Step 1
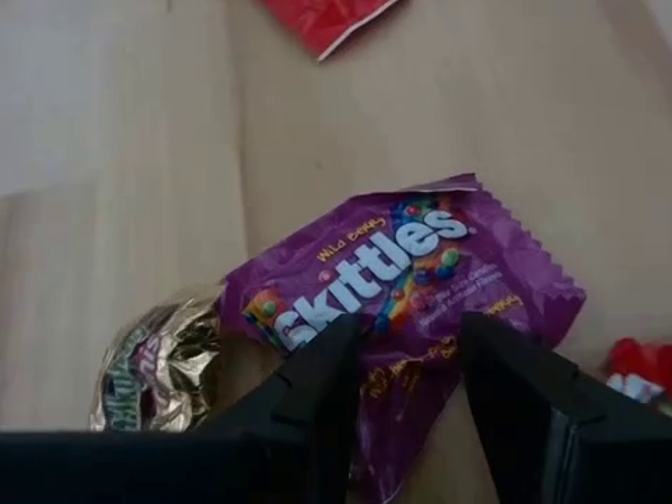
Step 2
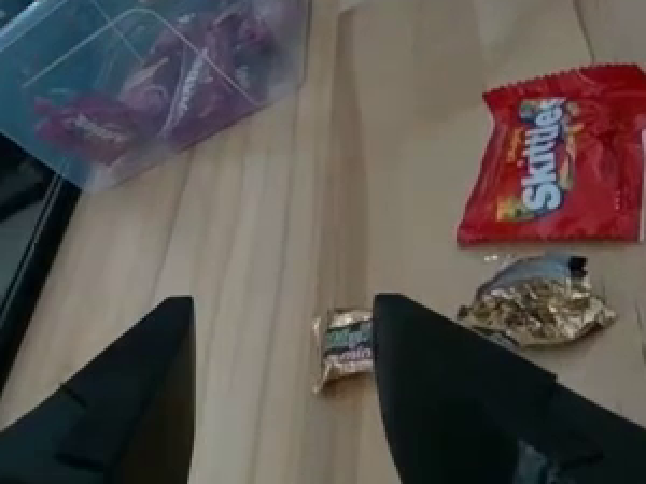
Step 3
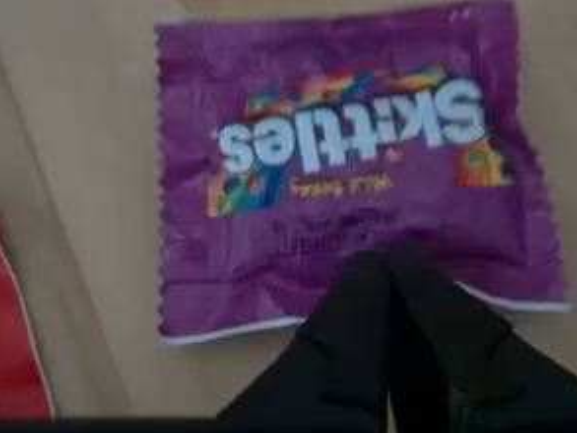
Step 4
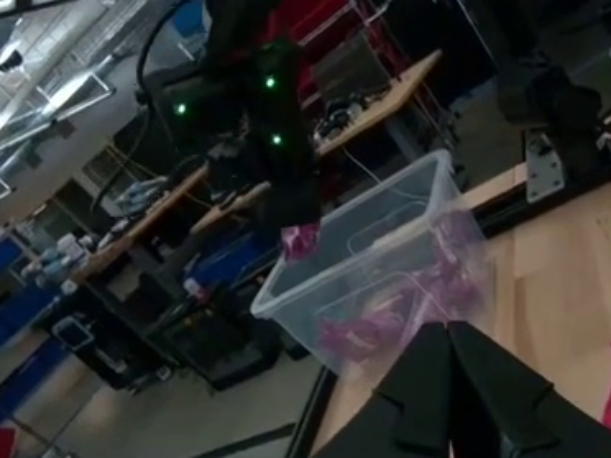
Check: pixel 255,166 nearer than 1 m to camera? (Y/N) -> Y
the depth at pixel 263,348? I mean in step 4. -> Depth: 3.092 m.
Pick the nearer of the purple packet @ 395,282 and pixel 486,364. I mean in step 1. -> Pixel 486,364 is closer to the camera.
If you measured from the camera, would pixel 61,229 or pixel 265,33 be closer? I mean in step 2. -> That's pixel 265,33.
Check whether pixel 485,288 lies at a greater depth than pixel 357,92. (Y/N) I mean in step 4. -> N
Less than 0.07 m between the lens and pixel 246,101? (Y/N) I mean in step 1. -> N
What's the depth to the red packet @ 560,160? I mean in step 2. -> Roughly 0.287 m from the viewpoint.
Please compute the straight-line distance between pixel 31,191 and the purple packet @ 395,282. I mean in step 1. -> ~0.121 m
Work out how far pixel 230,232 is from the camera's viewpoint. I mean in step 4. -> 3.704 m from the camera.
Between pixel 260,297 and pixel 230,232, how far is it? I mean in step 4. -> About 3.107 m, straight-line.
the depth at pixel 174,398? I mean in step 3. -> 0.135 m.
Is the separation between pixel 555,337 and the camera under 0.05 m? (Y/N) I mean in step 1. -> N
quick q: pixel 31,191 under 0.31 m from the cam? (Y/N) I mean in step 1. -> Y
